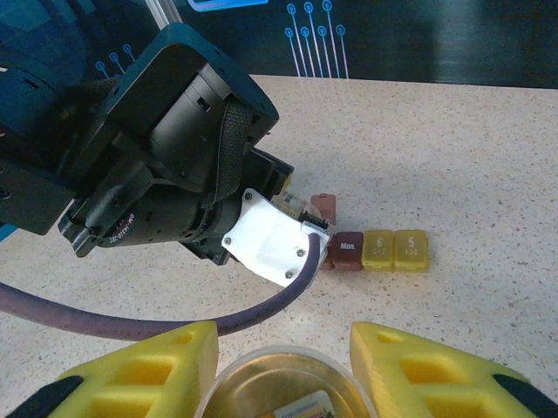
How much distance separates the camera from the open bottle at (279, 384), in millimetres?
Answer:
77 millimetres
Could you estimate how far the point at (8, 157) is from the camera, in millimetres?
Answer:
146 millimetres
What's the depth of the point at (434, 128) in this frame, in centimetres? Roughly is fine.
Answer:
45 centimetres
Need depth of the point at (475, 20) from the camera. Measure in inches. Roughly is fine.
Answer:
17 inches
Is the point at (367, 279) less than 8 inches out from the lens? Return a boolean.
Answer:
false
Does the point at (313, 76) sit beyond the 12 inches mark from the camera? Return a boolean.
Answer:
true
